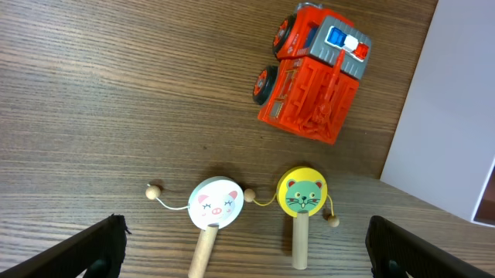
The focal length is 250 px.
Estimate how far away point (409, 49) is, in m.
0.243
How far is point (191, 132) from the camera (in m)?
0.216
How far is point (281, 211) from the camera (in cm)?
24.7
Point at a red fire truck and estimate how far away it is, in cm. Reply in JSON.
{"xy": [305, 89], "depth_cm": 15.8}
